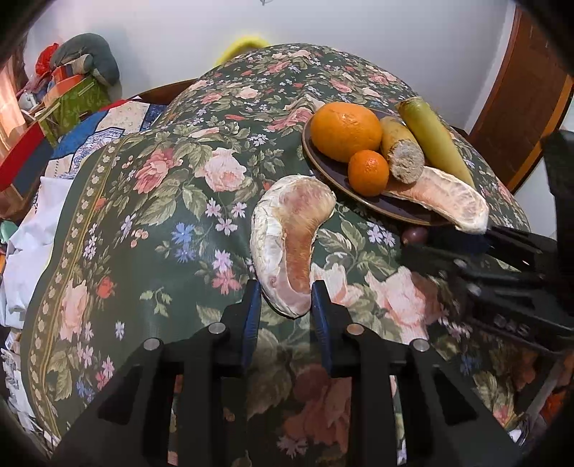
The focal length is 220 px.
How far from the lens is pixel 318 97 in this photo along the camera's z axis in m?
0.297

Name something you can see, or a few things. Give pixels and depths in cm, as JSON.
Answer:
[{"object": "plate", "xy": [358, 200], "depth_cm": 15.6}]

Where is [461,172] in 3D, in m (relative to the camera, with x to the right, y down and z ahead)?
(0.160, -0.054, 0.151)

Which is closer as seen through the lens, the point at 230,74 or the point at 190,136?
the point at 190,136

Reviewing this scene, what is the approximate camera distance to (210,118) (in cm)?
23.2

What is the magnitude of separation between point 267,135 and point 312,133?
0.059m

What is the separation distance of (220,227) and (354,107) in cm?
14.8

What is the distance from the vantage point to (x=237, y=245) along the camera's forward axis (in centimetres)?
13.8

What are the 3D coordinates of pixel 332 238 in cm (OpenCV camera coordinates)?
(3.2, 0.5, 15.2)

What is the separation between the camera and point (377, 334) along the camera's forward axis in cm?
7.2

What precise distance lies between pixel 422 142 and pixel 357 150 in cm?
7.0

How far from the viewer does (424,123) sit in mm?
154

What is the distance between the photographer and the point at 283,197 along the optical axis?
0.140 metres

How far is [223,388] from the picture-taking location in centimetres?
8.2

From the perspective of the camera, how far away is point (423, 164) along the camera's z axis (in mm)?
143

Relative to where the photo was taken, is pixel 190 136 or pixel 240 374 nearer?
pixel 240 374

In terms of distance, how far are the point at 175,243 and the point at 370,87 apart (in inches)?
18.74
